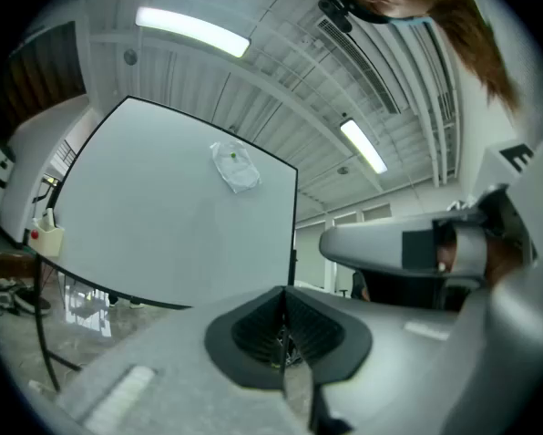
what is distance of the spot at (221, 97) to the camera
[millimeters] A rough figure will do. -> 1291 mm
How distant is the spot at (290, 227) from the spot at (216, 270)? [millimeters] A rough figure will do. -> 431 mm
Camera-to-spot at (290, 227) range? [millimeters] A rough figure will do. -> 744 mm
Depth estimate for the spot at (216, 270), please. [millimeters] A rough figure will do. -> 494 mm
